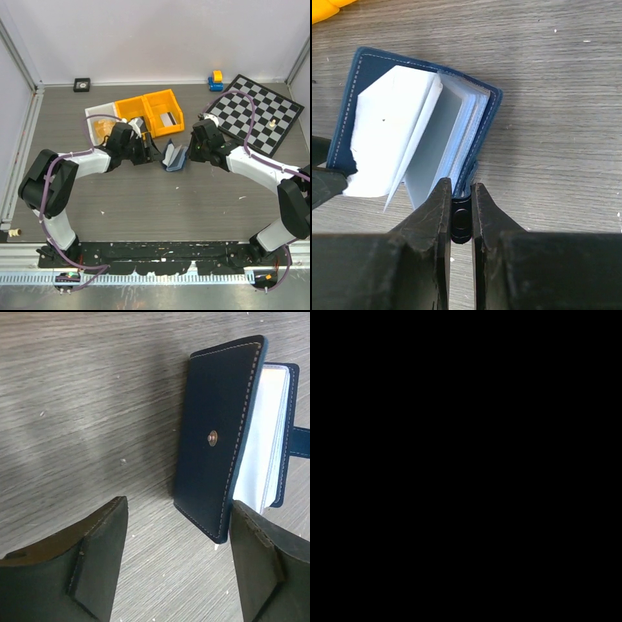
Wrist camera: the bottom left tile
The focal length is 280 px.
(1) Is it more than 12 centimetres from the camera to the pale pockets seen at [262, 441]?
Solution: Yes.
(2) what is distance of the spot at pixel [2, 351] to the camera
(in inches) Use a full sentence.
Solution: The camera sees the spot at pixel [2, 351] at a depth of 5 inches.
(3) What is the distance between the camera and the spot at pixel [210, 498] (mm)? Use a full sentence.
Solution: The range from the camera to the spot at pixel [210, 498] is 158 millimetres.
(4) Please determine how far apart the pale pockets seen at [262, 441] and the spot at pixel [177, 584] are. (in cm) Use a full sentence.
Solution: The spot at pixel [177, 584] lies at a distance from the pale pockets seen at [262, 441] of about 14 centimetres.
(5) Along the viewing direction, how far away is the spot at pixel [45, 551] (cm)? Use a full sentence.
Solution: The spot at pixel [45, 551] lies at roughly 8 centimetres from the camera.
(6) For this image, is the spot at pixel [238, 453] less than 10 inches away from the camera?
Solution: Yes.
